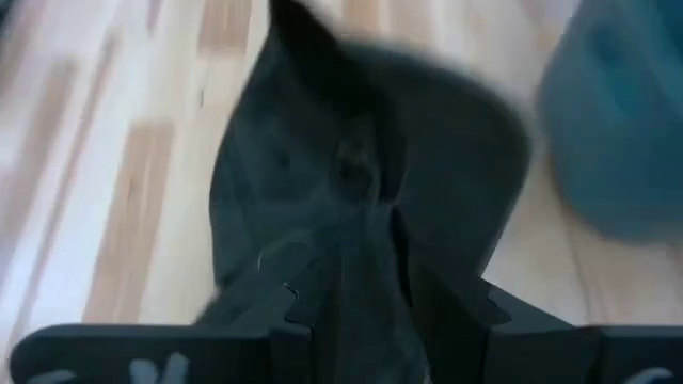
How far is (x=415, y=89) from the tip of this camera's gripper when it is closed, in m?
0.120

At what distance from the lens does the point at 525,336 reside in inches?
1.90

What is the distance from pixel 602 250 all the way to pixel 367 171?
0.566ft

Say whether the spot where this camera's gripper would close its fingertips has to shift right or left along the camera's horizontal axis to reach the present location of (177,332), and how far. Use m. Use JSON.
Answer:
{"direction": "left", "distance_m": 0.028}

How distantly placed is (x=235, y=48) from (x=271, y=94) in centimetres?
9.3

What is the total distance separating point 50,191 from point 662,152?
386 mm

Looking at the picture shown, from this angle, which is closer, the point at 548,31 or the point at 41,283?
the point at 41,283

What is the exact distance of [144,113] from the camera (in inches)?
11.40

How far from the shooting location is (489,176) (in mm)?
221

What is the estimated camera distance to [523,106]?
0.937 feet

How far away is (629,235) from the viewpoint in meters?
0.229

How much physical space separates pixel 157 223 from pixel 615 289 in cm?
32.0

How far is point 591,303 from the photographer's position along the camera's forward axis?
8.86 inches

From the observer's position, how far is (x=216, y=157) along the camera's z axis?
0.268 metres

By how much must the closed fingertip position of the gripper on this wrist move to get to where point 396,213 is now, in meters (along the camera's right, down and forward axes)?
(0.024, -0.006, 0.116)

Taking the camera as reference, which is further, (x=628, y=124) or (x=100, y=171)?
(x=100, y=171)

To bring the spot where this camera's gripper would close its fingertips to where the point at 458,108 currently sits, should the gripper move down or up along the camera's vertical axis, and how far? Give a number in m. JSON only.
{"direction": "up", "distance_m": 0.068}

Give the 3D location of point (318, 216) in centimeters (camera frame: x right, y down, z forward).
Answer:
(-1.7, 1.4, 23.8)

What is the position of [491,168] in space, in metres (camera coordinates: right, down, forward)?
(0.094, -0.017, 0.218)

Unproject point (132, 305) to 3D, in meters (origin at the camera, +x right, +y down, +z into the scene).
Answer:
(-0.140, 0.074, 0.230)

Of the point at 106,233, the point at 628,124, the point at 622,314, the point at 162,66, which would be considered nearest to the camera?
the point at 628,124

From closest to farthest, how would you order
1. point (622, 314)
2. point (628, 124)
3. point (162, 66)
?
point (628, 124), point (622, 314), point (162, 66)

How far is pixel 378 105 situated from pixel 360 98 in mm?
12

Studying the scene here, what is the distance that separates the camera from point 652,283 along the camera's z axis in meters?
0.229

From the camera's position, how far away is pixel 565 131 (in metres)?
0.240

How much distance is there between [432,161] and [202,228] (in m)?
0.167

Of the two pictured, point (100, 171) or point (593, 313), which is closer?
point (593, 313)
